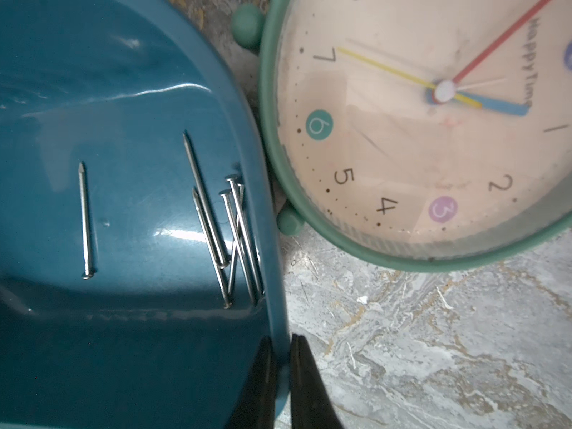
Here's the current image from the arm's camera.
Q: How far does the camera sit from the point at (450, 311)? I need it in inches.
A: The depth is 5.7in.
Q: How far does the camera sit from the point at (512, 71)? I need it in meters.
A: Looks like 0.083m.
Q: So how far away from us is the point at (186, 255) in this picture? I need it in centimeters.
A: Somewhere near 15.2cm.
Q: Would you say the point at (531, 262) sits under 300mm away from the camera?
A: yes
